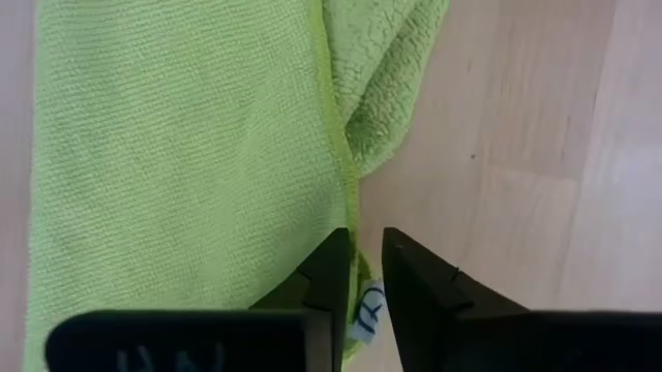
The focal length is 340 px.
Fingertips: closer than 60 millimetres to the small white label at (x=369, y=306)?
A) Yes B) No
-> A
